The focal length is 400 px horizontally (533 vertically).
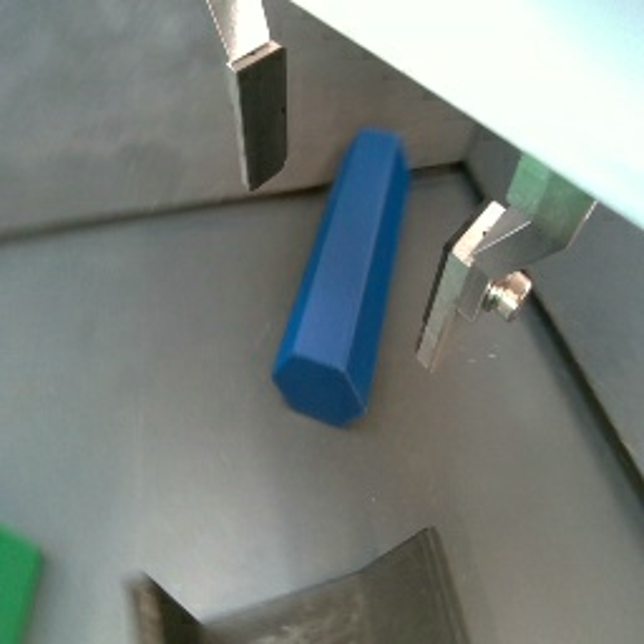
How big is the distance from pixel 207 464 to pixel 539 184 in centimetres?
17.6

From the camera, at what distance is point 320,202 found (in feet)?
0.988

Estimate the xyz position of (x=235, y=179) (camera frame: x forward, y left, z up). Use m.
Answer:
(0.290, 0.058, 0.080)

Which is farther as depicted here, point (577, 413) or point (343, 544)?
point (577, 413)

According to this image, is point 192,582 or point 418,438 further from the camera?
point 418,438

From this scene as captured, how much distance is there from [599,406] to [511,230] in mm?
170

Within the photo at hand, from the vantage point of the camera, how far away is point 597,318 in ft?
0.739

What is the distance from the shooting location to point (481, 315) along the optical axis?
0.833ft

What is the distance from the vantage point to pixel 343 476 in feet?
0.669

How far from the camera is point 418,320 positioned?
251 mm

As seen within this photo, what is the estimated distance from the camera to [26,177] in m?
0.269

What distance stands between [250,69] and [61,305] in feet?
0.612

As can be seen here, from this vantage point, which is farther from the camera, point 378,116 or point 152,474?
point 378,116

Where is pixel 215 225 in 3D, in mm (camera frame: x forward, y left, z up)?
(289, 73, 55)

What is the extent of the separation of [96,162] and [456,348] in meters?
0.260

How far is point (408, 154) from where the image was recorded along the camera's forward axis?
0.307 m

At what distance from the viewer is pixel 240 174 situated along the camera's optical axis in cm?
29.0

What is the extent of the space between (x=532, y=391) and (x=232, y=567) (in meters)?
0.180

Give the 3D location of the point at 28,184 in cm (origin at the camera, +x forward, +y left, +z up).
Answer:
(27.0, 19.7, 7.3)

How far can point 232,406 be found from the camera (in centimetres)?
22.2

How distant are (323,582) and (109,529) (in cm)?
10.5

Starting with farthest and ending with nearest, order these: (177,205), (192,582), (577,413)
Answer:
(177,205) → (577,413) → (192,582)

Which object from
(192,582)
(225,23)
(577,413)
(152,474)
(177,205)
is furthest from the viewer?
(177,205)
